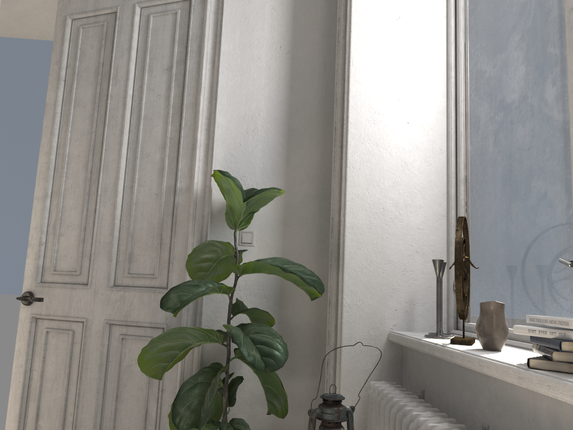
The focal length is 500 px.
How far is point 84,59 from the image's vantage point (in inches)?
115

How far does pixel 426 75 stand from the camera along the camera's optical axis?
230 centimetres

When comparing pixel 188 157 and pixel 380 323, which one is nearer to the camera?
pixel 380 323

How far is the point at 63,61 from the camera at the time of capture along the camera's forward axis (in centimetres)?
295

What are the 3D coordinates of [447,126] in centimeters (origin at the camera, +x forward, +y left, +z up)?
(227, -74, 42)

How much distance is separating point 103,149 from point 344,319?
5.34 feet

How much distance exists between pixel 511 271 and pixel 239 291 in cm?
126

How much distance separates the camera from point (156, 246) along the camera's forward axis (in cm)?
255

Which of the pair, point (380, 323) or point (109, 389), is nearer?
point (380, 323)

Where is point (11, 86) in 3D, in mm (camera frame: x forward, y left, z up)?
(37393, 20725, 10000)

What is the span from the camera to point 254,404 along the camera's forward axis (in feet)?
7.83

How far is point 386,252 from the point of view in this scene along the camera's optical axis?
217 centimetres

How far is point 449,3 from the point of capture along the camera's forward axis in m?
2.34

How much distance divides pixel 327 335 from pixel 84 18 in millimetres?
2339

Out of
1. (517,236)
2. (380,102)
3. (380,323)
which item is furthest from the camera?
(380,102)

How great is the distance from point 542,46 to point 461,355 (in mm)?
1033

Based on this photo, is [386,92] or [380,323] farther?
[386,92]

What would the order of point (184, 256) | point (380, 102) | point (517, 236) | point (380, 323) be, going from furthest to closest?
point (184, 256)
point (380, 102)
point (380, 323)
point (517, 236)

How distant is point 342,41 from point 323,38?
1.09 feet

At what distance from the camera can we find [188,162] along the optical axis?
2.56 metres

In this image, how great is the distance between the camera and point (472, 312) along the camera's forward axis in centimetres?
202

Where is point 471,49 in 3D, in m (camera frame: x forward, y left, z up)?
(2.17, -0.81, 0.74)

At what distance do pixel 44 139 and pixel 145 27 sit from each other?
88 cm
